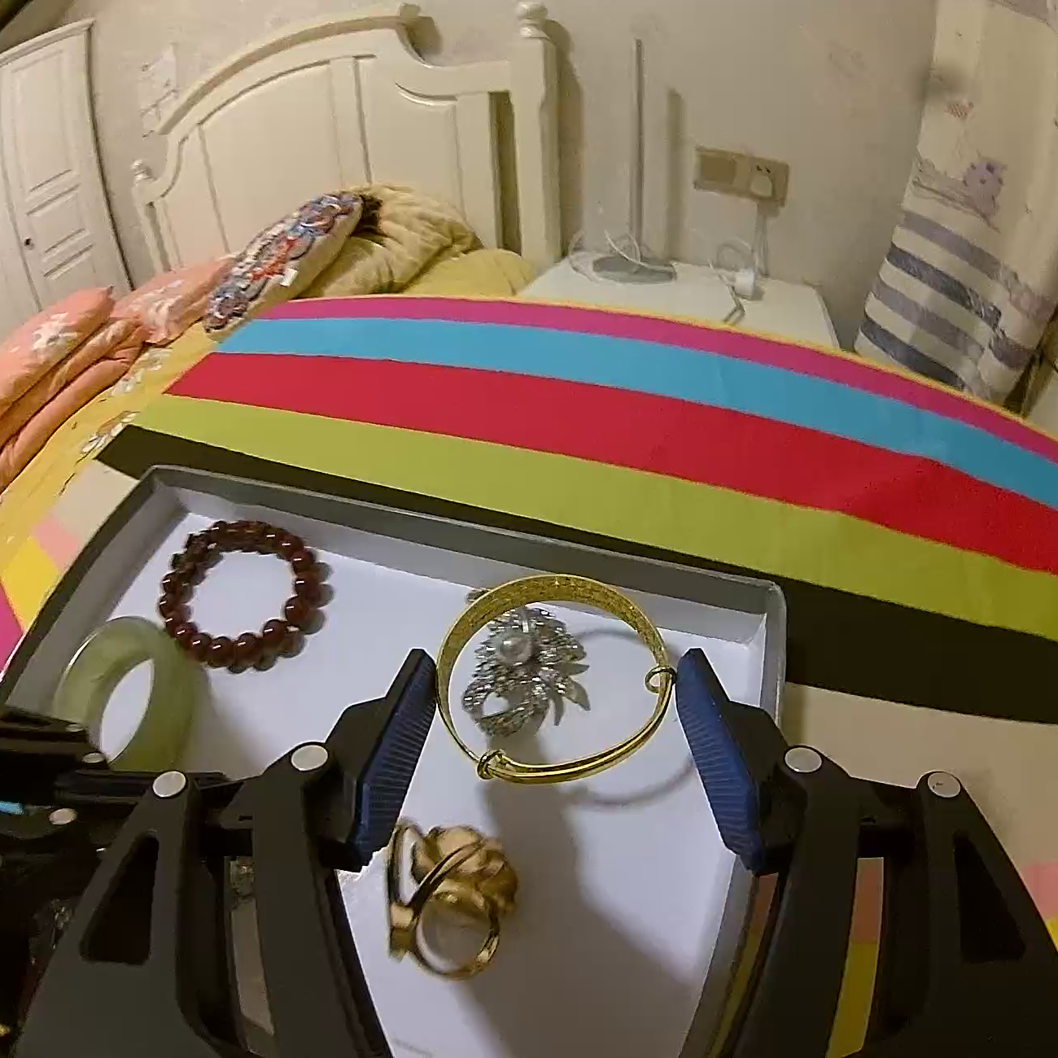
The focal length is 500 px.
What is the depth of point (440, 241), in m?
0.85
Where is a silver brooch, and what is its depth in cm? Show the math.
Position in the image: (522, 671)
Opposite edges: (461, 699), (580, 644)
Size in pixels = √((580 - 461)² + (699 - 644)²) = 131 px
Actual size ≈ 4.1 cm
Distance from the camera = focal length · actual size / size in pixels = 500 · 4.1 / 131 = 15.6 cm
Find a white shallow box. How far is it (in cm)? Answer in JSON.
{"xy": [771, 631], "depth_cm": 13.5}
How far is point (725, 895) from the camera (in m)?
0.10
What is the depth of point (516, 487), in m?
0.22
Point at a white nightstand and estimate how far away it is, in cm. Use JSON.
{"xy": [681, 294], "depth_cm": 73.5}
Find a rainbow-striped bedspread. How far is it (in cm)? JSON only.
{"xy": [633, 424], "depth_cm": 24.7}
